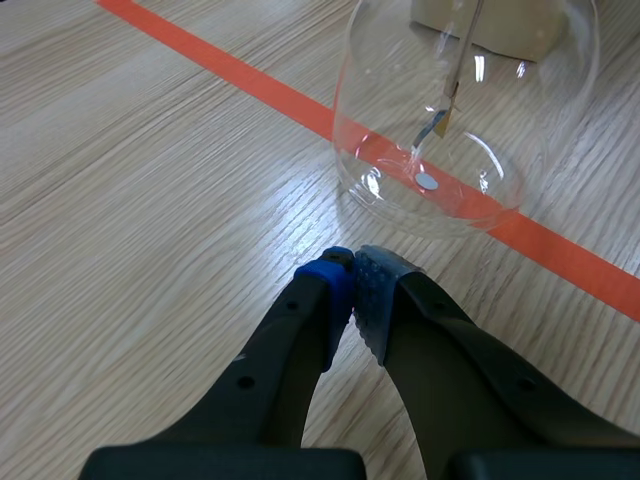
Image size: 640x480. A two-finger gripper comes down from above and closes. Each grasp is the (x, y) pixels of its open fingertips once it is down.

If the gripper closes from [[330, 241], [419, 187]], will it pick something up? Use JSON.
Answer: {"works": true}

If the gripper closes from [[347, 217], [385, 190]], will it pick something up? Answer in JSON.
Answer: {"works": true}

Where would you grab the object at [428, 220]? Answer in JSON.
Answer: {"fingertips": [[374, 243], [401, 198]]}

